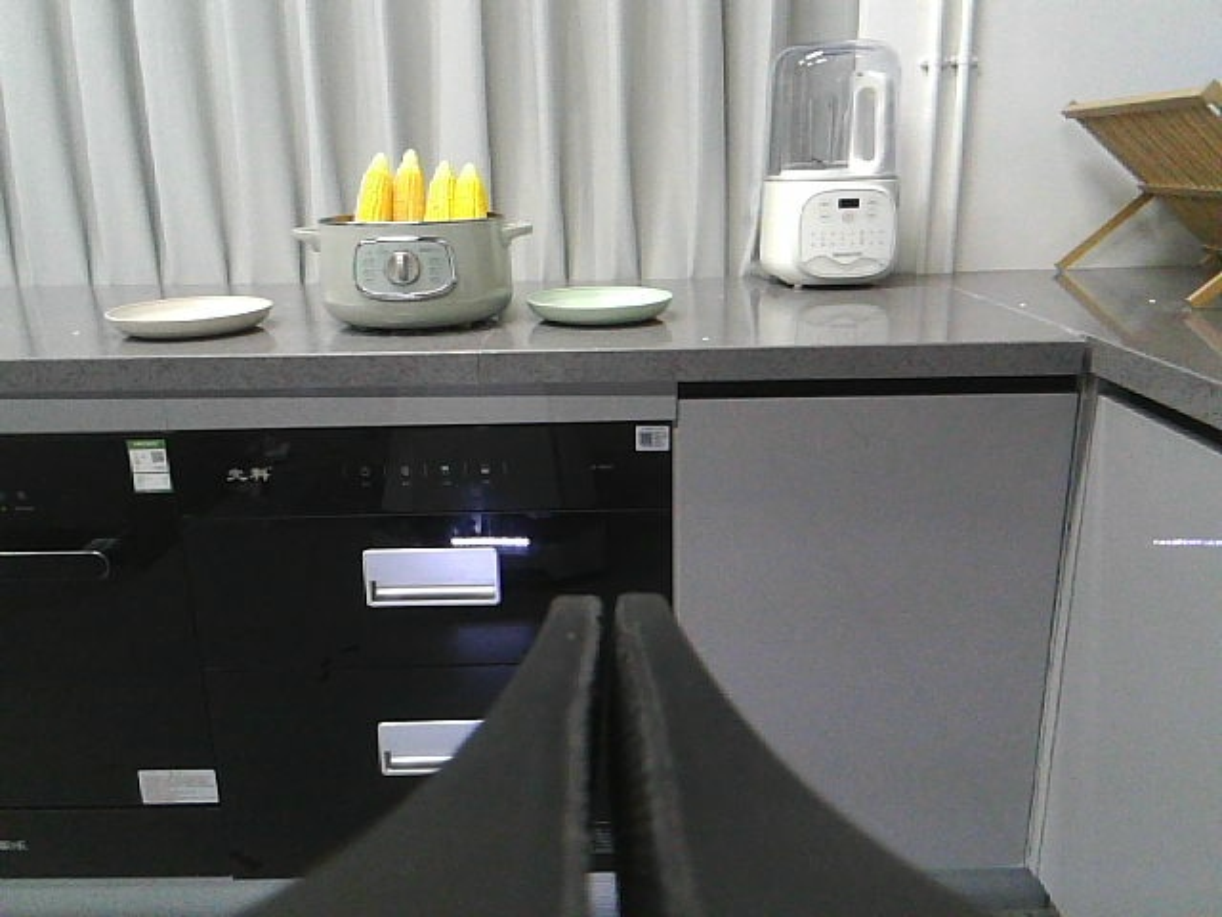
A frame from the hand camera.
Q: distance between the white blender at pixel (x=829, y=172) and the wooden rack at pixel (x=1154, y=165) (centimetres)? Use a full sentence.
The white blender at pixel (x=829, y=172) and the wooden rack at pixel (x=1154, y=165) sit about 49 cm from each other.
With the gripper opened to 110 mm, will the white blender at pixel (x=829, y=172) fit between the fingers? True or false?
False
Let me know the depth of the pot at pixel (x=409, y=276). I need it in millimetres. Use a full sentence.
From the lens, the pot at pixel (x=409, y=276) is about 1121 mm away.
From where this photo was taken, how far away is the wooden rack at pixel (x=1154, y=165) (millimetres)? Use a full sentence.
The wooden rack at pixel (x=1154, y=165) sits 1460 mm from the camera.
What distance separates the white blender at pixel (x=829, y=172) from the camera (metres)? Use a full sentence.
Looking through the camera, the white blender at pixel (x=829, y=172) is about 1.46 m away.
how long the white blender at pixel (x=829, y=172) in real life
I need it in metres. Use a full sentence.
Based on the photo, the length of the white blender at pixel (x=829, y=172) is estimated at 0.36 m.
